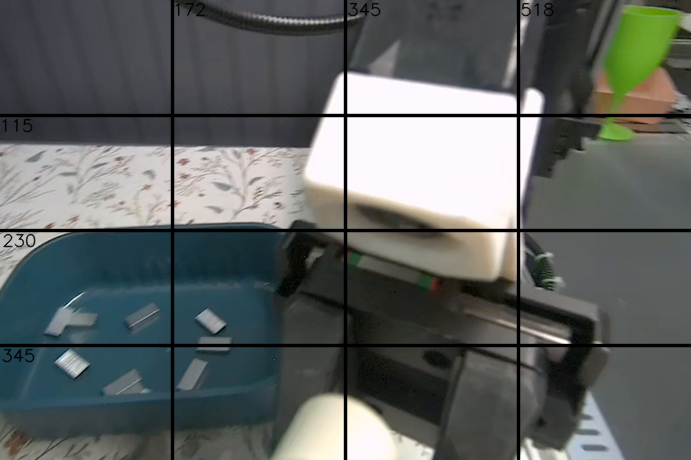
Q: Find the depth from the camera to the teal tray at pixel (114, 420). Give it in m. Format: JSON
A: {"result_m": 0.300}
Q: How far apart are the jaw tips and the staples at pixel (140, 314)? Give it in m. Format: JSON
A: {"result_m": 0.347}
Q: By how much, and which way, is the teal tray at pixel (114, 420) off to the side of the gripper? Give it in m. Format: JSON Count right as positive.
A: {"right_m": -0.129}
